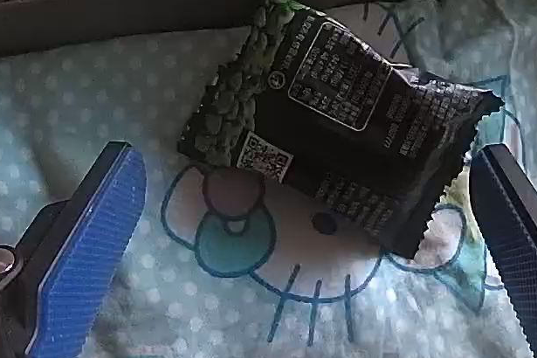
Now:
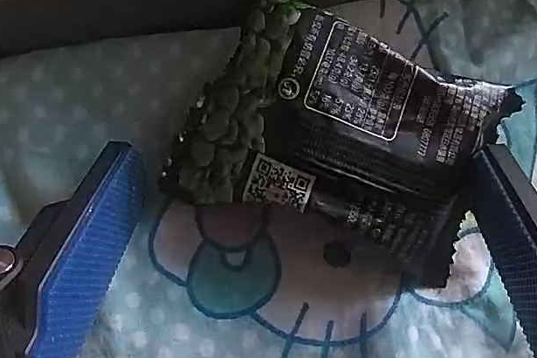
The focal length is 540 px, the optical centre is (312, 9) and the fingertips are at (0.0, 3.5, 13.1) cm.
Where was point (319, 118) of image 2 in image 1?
[299, 107]
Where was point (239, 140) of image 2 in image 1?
[238, 117]
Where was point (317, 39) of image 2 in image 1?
[305, 38]
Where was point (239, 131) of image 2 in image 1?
[238, 110]
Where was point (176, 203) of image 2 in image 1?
[191, 167]
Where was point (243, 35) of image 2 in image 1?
[251, 28]
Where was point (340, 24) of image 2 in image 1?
[328, 24]
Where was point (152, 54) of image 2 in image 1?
[167, 49]
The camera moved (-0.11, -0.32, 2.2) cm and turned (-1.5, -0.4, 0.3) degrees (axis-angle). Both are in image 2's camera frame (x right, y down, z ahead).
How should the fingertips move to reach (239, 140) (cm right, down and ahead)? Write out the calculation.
Match in image 1: (238, 117)
Lens distortion: small
Corrected for the turn = (238, 117) rotated by (1.5, 0.4, -0.3) degrees = (243, 103)
Disparity in y = 103 - 140 = -37 px
Pixels from centre = 103 - 9 = 94 px
Depth = (focal length × move down - pixels from centre × move ahead) / disparity = (540 × (-0.32) - 94 × 2.2) / (-37) = (-172.8 - 206.8) / (-37) = -379.6 / (-37) = 10.3 cm
Right of the camera = (x - centre x) × depth / focal length = (239 - 312) × 10.3 / 540 = -1.4 cm
Down from the camera = (y - centre y) × depth / focal length = (140 - 9) × 10.3 / 540 = 2.5 cm
From the fingertips = (right, down, depth) - fingertips = (-1.4, 2.5, 10.3) - (0.0, 3.5, 13.1) = (-1.4, -1.0, -2.8) cm
Between the fingers? maybe
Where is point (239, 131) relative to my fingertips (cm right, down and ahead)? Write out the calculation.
Match in image 1: (238, 110)
Lens distortion: small
Corrected for the turn = (238, 110) rotated by (1.5, 0.4, -0.3) degrees = (243, 96)
Disparity in y = 96 - 131 = -35 px
Pixels from centre = 96 - 9 = 87 px
Depth = (focal length × move down - pixels from centre × move ahead) / disparity = (540 × (-0.32) - 87 × 2.2) / (-35) = (-172.8 - 191.4) / (-35) = -364.2 / (-35) = 10.4 cm
Right of the camera = (x - centre x) × depth / focal length = (239 - 312) × 10.4 / 540 = -1.4 cm
Down from the camera = (y - centre y) × depth / focal length = (131 - 9) × 10.4 / 540 = 2.3 cm
From the fingertips = (right, down, depth) - fingertips = (-1.4, 2.3, 10.4) - (0.0, 3.5, 13.1) = (-1.4, -1.2, -2.7) cm
Between the fingers? maybe
